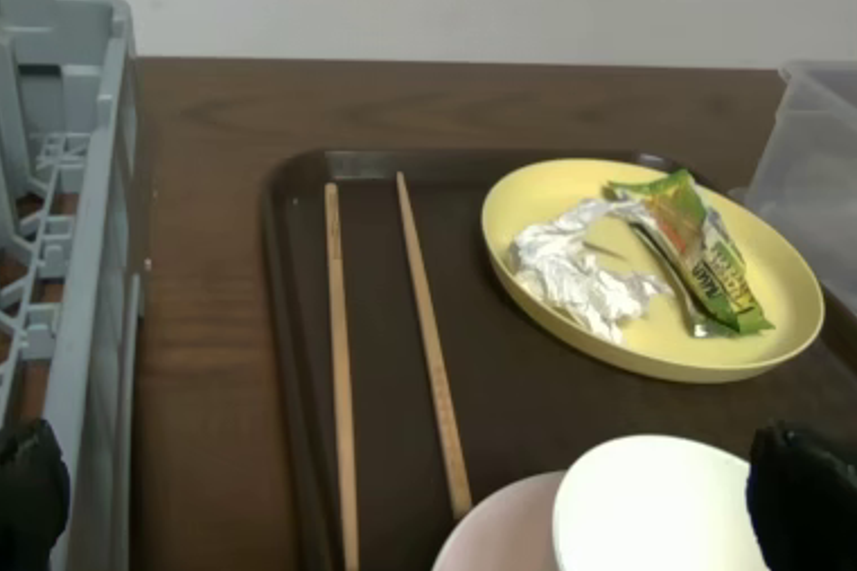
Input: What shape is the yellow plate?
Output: The yellow plate is round.
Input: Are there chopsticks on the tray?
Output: Yes, there are chopsticks on the tray.
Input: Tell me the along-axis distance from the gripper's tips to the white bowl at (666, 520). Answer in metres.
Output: about 0.064 metres
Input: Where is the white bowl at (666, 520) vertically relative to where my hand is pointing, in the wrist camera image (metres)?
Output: 0.086 metres down
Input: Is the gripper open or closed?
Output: The gripper is open.
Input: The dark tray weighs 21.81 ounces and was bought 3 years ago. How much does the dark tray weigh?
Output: The dark tray weighs 21.81 ounces.
